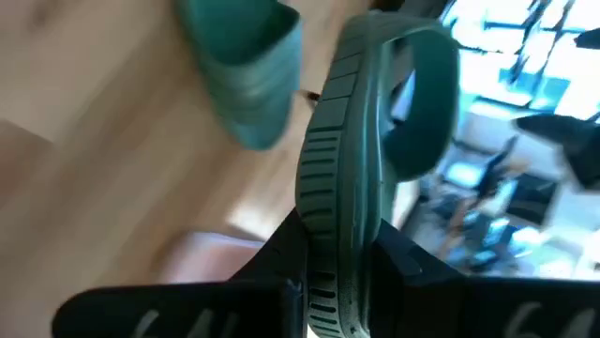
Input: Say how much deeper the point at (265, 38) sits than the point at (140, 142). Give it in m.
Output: The point at (265, 38) sits 0.048 metres further back.
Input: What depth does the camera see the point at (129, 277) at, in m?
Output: It's about 0.310 metres away.
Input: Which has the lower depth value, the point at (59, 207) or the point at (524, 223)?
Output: The point at (59, 207) is nearer.
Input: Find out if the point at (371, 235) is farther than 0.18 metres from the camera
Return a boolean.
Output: False
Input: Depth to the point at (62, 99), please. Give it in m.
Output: Roughly 0.213 metres.
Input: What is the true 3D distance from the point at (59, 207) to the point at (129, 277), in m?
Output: Just about 0.110 metres.
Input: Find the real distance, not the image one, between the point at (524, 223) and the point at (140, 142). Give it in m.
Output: approx 3.663 metres
